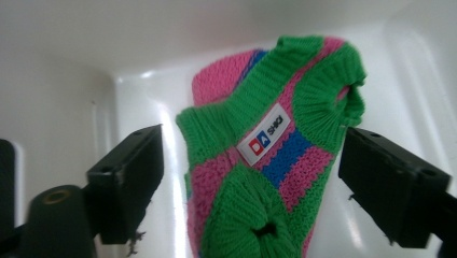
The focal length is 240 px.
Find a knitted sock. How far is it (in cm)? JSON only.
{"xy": [219, 77], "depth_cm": 14.7}
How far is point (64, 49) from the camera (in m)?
0.139
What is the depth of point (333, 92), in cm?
14.1
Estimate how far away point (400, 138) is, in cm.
16.4
